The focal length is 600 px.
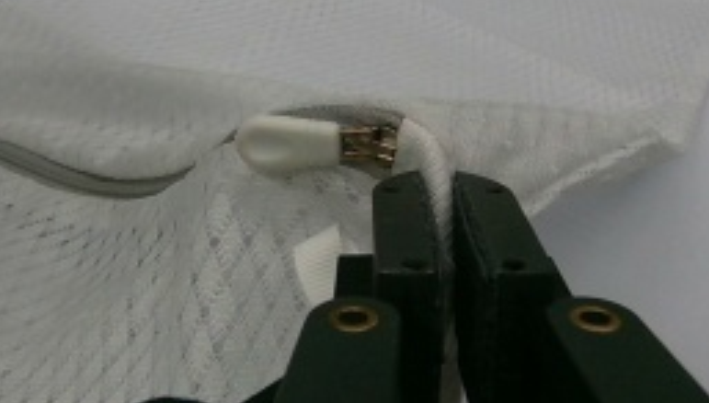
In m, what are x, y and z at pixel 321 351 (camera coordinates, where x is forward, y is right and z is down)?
(0.064, -0.003, 0.016)

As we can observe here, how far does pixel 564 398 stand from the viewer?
64 millimetres

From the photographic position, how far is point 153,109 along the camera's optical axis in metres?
0.225

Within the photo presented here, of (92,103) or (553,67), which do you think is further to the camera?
(553,67)

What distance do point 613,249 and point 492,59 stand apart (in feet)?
0.372

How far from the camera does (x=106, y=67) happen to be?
0.234m

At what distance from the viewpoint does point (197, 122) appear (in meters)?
0.222

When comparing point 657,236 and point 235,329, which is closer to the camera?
point 235,329

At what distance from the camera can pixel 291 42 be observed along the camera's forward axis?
0.272 m

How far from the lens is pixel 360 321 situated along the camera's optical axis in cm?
7.1

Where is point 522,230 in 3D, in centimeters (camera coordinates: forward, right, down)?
(8.4, 2.4, 0.4)

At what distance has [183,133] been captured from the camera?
21.9 cm

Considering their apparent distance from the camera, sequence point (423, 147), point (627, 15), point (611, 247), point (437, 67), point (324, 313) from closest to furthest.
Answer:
point (324, 313)
point (423, 147)
point (611, 247)
point (437, 67)
point (627, 15)

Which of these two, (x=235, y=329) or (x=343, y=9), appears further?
(x=343, y=9)

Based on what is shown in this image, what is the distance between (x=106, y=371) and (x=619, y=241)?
17.5 cm

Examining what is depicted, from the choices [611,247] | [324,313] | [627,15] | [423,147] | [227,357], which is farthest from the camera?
[627,15]

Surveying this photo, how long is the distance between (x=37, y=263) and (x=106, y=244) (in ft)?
0.067

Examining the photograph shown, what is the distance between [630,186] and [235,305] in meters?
0.165

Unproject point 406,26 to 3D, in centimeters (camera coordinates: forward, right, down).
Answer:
(29.3, 2.6, -8.6)

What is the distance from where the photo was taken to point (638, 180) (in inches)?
9.40

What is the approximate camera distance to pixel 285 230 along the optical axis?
0.163m

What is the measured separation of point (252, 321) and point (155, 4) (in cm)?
18.4
